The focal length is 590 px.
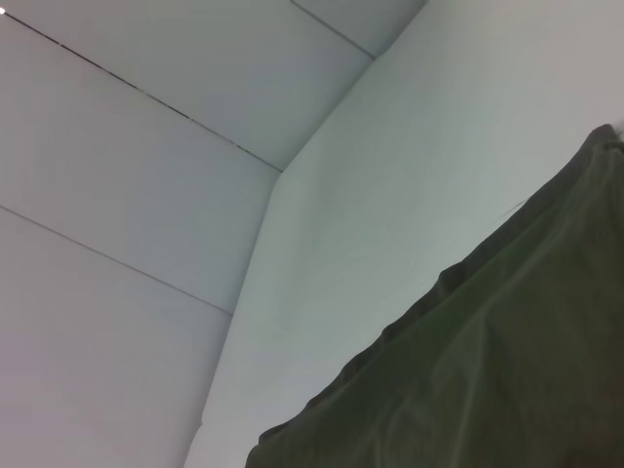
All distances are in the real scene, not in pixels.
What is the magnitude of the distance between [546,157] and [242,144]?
0.926 m

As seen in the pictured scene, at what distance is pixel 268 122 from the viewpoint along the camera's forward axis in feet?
4.127

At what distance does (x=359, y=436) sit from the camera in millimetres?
514

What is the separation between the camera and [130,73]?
119.7cm

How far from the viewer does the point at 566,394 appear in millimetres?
334

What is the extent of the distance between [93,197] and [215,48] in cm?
36.4

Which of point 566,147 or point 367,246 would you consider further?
point 367,246

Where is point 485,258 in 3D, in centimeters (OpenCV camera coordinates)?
(13.4, 1.8, 47.5)

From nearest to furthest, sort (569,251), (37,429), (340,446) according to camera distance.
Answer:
(569,251) < (340,446) < (37,429)

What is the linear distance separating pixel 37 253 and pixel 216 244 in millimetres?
333

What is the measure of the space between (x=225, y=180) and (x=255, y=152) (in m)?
0.105

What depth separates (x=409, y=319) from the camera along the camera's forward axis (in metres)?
0.534

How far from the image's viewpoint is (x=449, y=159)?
620 mm

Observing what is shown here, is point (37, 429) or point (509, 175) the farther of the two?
point (37, 429)

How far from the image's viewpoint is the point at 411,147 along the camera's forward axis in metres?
0.731

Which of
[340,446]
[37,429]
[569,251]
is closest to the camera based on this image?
[569,251]

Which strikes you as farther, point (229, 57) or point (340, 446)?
point (229, 57)

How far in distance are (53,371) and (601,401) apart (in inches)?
33.45

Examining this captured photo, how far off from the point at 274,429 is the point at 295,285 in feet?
0.868

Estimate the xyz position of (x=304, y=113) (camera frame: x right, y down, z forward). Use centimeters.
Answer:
(-2.7, -25.5, 122.7)

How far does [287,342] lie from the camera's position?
0.797 m

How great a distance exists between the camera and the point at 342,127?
3.530ft

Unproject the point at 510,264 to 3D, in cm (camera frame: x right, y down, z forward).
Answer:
(14.3, 2.1, 44.1)
